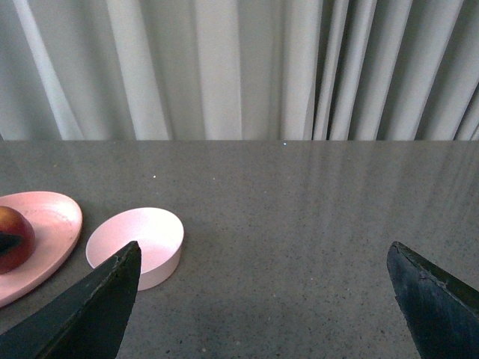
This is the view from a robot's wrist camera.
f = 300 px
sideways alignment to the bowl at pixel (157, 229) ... left by 13.0 centimeters
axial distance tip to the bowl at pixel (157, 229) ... 26.9 centimeters
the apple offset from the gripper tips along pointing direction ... 22.9 centimeters
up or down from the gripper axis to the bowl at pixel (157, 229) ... down
